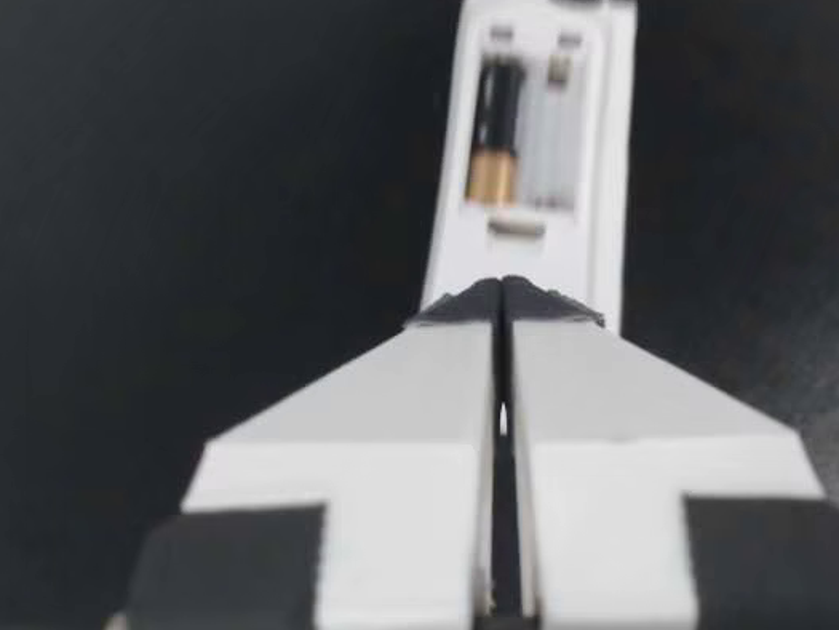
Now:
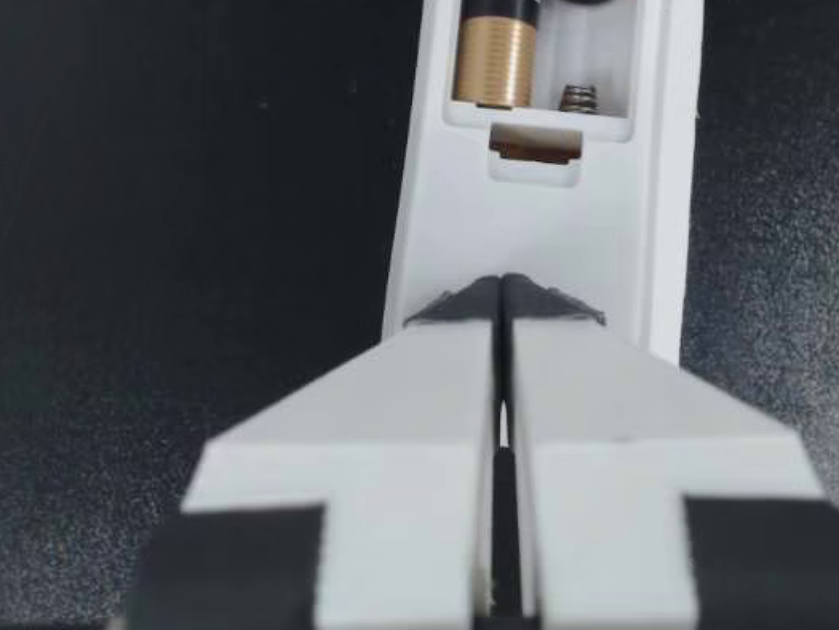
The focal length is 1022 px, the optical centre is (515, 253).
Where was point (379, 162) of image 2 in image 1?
[413, 257]
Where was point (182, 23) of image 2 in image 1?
[285, 169]
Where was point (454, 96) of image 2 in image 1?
[465, 198]
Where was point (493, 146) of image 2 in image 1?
[489, 231]
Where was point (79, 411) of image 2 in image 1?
[201, 424]
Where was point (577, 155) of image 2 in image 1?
[543, 235]
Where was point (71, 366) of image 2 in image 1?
[197, 393]
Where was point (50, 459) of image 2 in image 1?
[179, 458]
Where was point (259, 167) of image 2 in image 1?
[332, 261]
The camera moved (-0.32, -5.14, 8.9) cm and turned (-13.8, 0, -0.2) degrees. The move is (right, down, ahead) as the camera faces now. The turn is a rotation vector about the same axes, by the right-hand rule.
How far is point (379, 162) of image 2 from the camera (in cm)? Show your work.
Same point in image 1: (413, 257)
Lens distortion: small
Without the rotation = (413, 257) rotated by (13.8, 0, 0.2) degrees = (410, 6)
Disparity in y = 6 - 162 = -156 px
Pixels from centre = 6 - 253 = -247 px
Depth = (focal length × move down - pixels from centre × move ahead) / disparity = (1022 × (-5.14) - (-247) × 8.9) / (-156) = (-5253.08 - (-2198.3)) / (-156) = -3054.78 / (-156) = 19.6 cm
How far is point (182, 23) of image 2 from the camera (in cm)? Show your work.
Same point in image 1: (285, 169)
Lens distortion: small
Without the rotation = (285, 169) rotated by (13.8, 0, 0.2) degrees = (274, -90)
Disparity in y = -90 - 23 = -113 px
Pixels from centre = -90 - 253 = -343 px
Depth = (focal length × move down - pixels from centre × move ahead) / disparity = (1022 × (-5.14) - (-343) × 8.9) / (-113) = (-5253.08 - (-3052.7)) / (-113) = -2200.38 / (-113) = 19.5 cm
